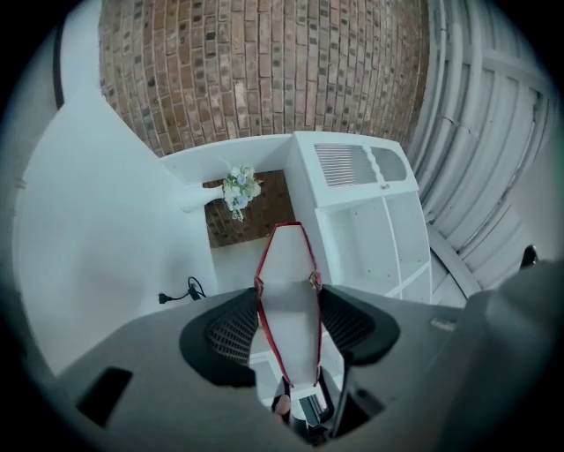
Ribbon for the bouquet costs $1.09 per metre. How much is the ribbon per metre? $1.09
From this vantage point, how far off is the surface at (285, 150)? Tell me briefly. 51.9 cm, roughly.
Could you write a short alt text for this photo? A fisheye view from a gripper shows white furniture and a small bunch of flowers in front of a brick wall.
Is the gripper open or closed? The gripper looks open, with a gap between its two black ribbed sides.
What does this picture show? It shows a wide-angle view past a gripper with black ribbed parts and red edging, toward white furniture, pale flowers, a black cable and a brick wall.
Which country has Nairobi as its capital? Kenya
Distance from camera: which is greater, the point seen at (289, 295) or the surface at (221, 131)? Answer in a sentence. The surface at (221, 131) is the more distant one.
need distance the point seen at (289, 295) to the surface at (332, 254)
Tell me briefly. Close to 62.9 cm.
